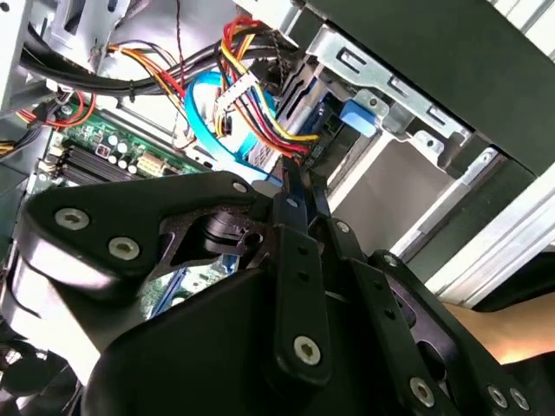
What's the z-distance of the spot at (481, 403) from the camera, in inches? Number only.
3.1
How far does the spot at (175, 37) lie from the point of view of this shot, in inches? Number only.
10.8
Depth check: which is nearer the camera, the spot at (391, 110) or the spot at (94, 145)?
spot at (391, 110)
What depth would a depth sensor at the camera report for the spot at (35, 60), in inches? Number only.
7.4
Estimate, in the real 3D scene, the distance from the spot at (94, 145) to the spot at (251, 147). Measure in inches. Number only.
6.2
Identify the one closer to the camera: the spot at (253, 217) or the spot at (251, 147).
spot at (253, 217)
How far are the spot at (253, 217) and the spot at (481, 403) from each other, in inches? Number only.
3.0
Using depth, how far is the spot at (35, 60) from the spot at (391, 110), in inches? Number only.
7.6
